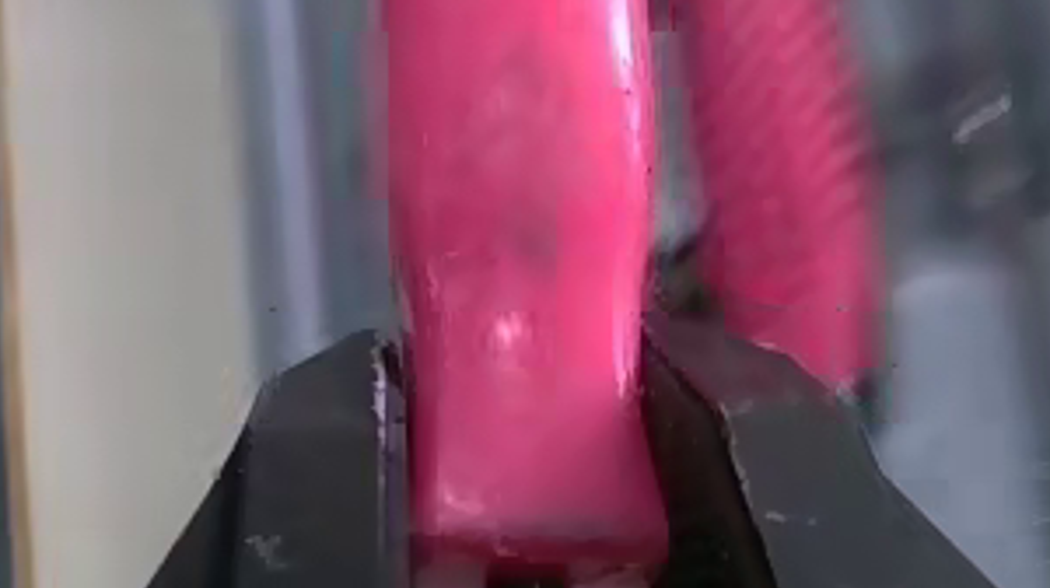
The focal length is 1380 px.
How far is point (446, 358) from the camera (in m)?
0.086
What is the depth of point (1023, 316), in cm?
18.4
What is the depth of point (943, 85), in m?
0.192
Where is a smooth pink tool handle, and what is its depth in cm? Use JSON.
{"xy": [502, 12], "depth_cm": 9.2}
